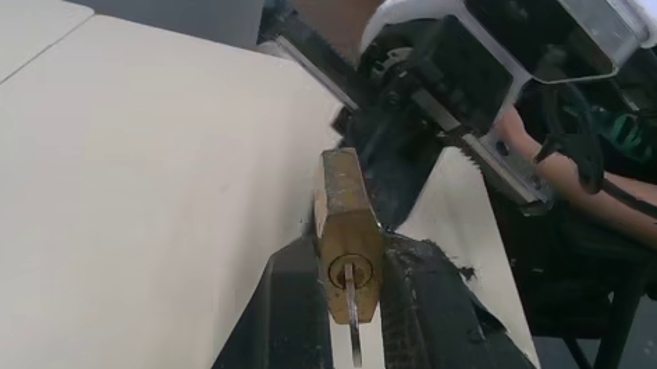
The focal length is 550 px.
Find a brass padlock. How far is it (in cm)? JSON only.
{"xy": [347, 249], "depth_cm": 9.6}
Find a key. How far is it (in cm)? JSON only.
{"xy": [354, 315], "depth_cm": 9.4}
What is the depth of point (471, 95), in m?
0.174
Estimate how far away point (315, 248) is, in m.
0.095
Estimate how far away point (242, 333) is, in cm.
7.3
